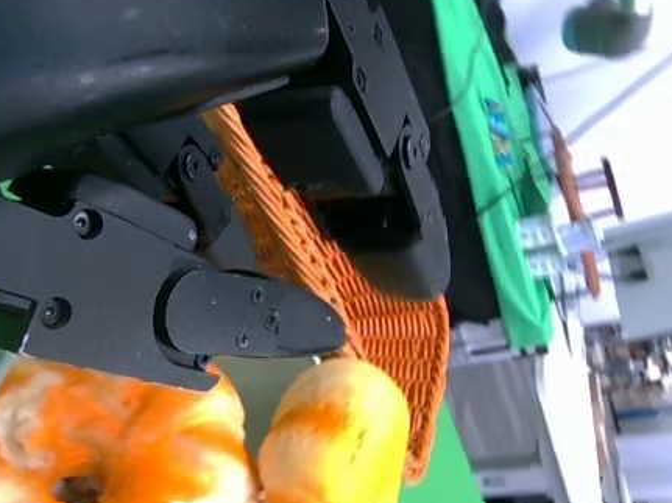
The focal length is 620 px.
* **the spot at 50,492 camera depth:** 18.0 cm
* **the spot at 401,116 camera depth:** 12.7 cm
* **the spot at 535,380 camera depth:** 109.8 cm
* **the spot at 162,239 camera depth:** 10.2 cm
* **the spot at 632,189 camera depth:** 200.4 cm
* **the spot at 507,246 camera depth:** 98.6 cm
